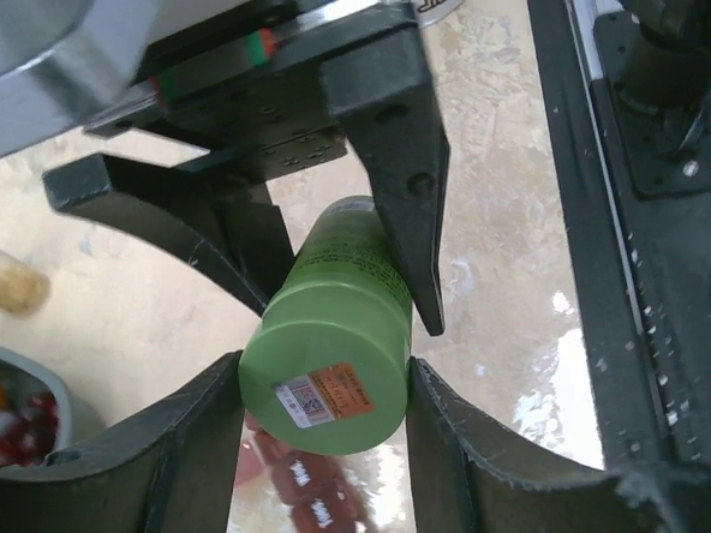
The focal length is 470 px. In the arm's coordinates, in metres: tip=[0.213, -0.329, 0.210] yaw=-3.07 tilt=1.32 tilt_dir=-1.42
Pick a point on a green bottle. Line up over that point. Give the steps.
Green bottle: at (323, 363)
Spot straight below the gripper: (325, 369)
Gap right in the image ~ 0.006 m
Gap up in the image ~ -0.005 m
Image right, in the arm's axes = (cos(yaw), sin(yaw)) = (cos(-3.07), sin(-3.07)) = (-0.997, -0.072)
Image up, in the arm's axes = (-sin(yaw), cos(yaw)) = (0.072, -0.997)
Move = gap right * image right + gap up * image up = 0.006 * (-0.997, -0.072) + (-0.005) * (0.072, -0.997) = (-0.006, 0.005) m
Goal = tip + move = (0.213, -0.329) + (-0.006, 0.005) = (0.207, -0.324) m
Distance to move = sqrt((-0.006)**2 + 0.005**2) = 0.008 m
Lined up before the move (within 0.02 m)? 0.008 < 0.02, so yes
